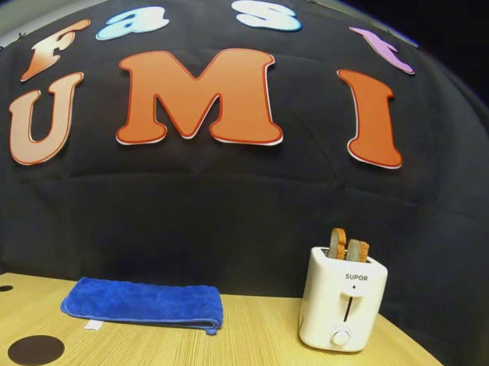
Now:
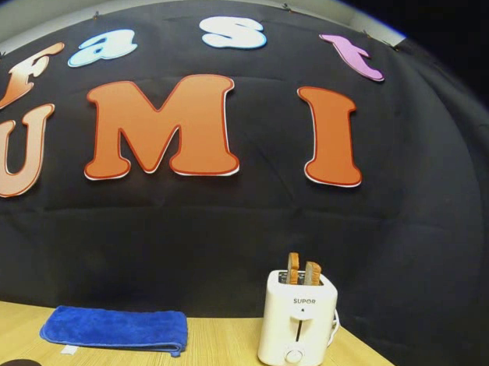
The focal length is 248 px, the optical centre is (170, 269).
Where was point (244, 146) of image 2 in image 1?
[287, 119]
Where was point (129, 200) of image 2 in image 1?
[163, 166]
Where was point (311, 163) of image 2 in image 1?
[354, 141]
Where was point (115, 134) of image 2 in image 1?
[151, 99]
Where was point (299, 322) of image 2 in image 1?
[350, 299]
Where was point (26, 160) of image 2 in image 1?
[52, 126]
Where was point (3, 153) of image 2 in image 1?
[27, 121]
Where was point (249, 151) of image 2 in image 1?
[291, 124]
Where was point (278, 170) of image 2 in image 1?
[322, 145]
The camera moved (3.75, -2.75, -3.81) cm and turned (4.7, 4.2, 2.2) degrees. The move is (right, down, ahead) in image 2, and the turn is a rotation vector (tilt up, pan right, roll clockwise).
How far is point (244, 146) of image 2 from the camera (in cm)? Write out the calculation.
Same point in image 1: (287, 119)
Lens distortion: too large to triangulate
Depth by eye: about 45.7 cm
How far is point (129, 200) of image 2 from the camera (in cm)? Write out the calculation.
Same point in image 1: (163, 166)
Lens distortion: too large to triangulate
Depth by eye: about 54.3 cm
